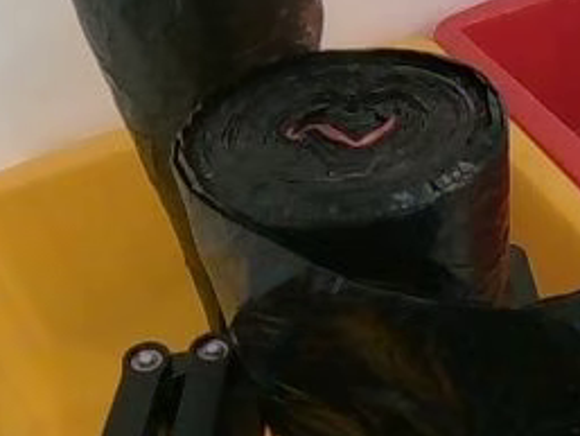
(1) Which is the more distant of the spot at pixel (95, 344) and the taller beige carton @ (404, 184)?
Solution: The camera can't see the taller beige carton from here.
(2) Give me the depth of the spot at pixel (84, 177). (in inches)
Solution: approx. 13.1 in
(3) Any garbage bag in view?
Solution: yes
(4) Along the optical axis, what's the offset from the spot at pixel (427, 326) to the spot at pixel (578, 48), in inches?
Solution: approx. 10.1 in
